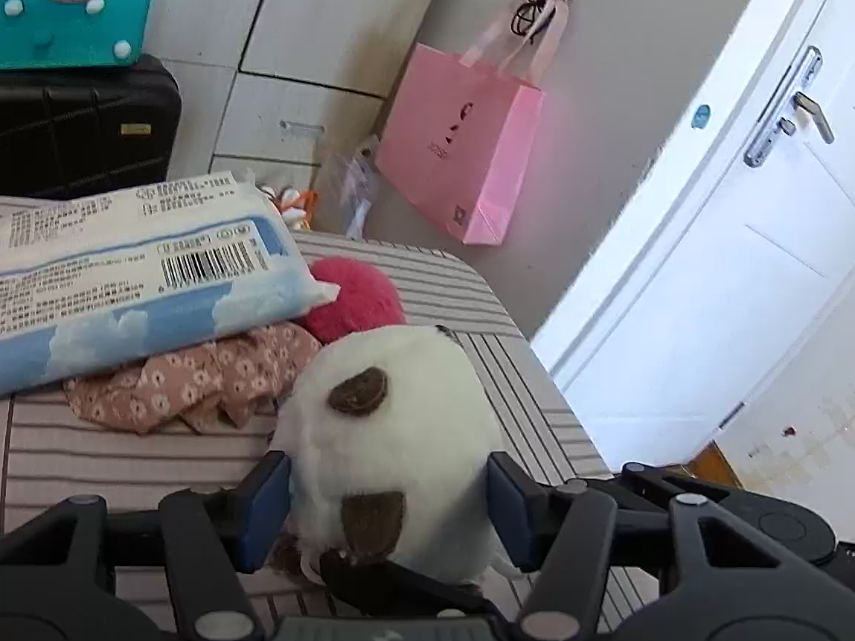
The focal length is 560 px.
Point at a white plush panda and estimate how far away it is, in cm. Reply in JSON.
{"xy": [390, 429], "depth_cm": 14.4}
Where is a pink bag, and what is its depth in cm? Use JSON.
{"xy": [456, 144], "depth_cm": 84.1}
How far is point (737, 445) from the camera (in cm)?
137.5
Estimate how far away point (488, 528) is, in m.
0.15
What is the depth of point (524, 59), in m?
0.78
